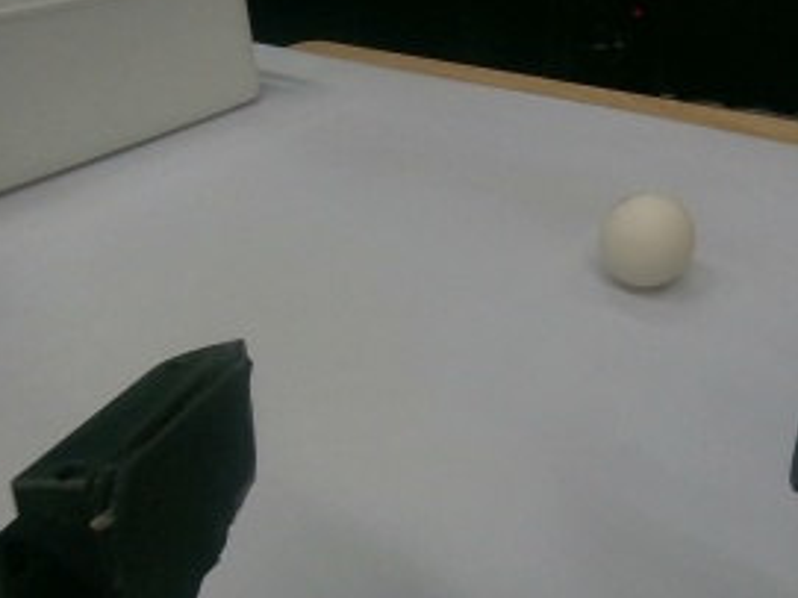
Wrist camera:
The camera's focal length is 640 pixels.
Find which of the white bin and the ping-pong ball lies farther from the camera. white bin
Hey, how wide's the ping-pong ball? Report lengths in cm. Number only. 4
